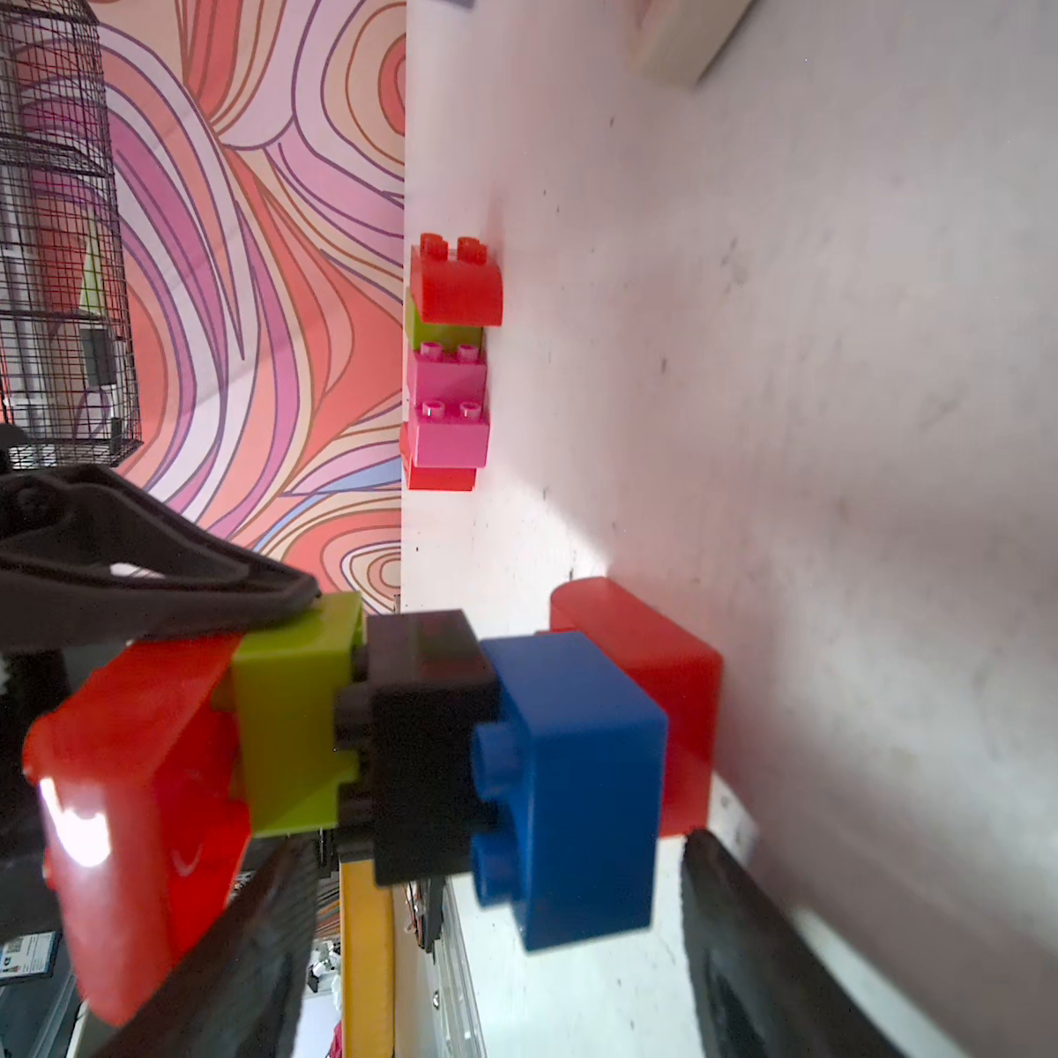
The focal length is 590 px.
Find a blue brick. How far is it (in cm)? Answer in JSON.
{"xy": [569, 762], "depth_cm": 7.9}
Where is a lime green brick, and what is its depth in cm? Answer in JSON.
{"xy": [294, 666], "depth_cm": 9.9}
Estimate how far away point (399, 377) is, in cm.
70.5
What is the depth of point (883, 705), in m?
0.071
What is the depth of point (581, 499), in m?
0.161
